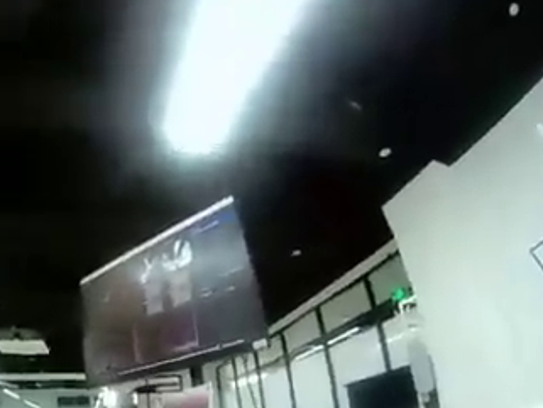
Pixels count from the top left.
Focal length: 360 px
Depth-wise, how much farther is the surface at (411, 183) than the surface at (164, 90), in meters? Roughly is fine. 1.1
How distant is the surface at (481, 229) from the surface at (249, 78), in meters? Roughly is fine. 1.9
If you stretched a string from the surface at (438, 322) straight to the surface at (78, 139), how long would it be, in meters? Roughly is fine. 2.9
is the camera less than 7 meters away from the surface at (356, 400)
(Y/N) Y.
Taking depth into account, what's the distance between the surface at (411, 183) and the surface at (356, 400), in meters? Roughly is fine. 2.4
